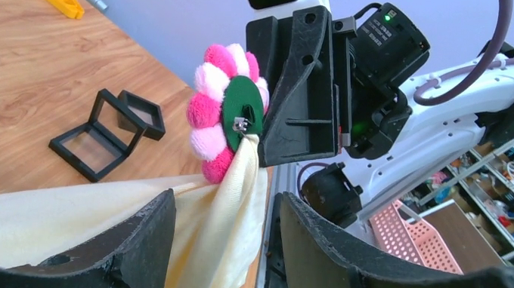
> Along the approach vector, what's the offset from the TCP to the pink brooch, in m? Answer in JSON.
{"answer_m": 0.05}
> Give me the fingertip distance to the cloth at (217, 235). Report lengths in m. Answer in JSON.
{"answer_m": 0.02}
